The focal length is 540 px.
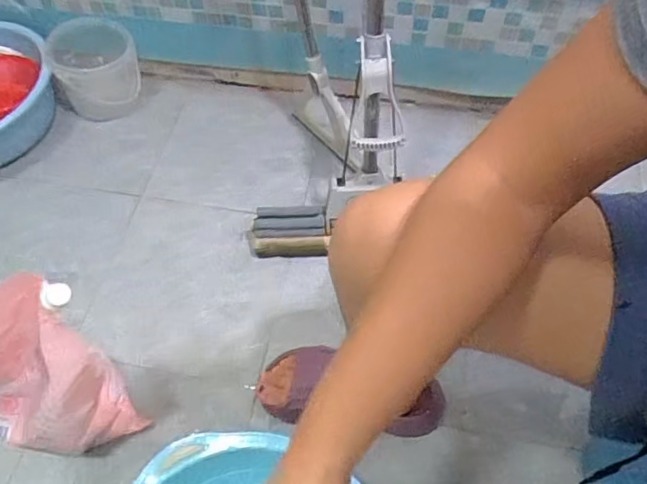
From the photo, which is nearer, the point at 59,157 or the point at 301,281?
the point at 301,281

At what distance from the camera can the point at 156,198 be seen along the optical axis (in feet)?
3.35

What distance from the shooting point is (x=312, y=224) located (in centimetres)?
88.8

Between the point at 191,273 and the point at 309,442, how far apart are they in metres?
0.67

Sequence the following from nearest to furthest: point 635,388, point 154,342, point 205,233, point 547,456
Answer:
point 635,388
point 547,456
point 154,342
point 205,233

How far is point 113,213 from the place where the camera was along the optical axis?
1.01 metres

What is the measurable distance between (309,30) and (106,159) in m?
0.48

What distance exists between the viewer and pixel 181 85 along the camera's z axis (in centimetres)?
115.5

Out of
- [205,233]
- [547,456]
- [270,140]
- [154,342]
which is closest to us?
[547,456]

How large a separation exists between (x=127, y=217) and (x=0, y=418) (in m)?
0.39

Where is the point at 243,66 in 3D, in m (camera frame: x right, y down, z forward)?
(-0.169, -0.371, 1.106)

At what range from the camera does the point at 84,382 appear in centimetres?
64.3

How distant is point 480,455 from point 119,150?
0.86 meters

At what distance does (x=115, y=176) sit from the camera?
1.05 m

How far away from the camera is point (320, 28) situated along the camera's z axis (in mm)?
989

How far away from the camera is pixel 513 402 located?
0.78 metres

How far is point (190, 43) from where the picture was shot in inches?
42.53

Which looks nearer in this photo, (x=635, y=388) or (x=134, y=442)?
(x=635, y=388)

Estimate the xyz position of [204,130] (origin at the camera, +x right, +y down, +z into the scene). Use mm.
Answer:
(-247, -234, 1102)

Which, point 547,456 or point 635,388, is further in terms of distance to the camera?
point 547,456

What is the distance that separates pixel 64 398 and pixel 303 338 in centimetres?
35.3

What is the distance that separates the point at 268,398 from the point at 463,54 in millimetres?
679

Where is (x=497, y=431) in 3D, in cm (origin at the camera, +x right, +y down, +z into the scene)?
(24.6, 26.4, 77.3)
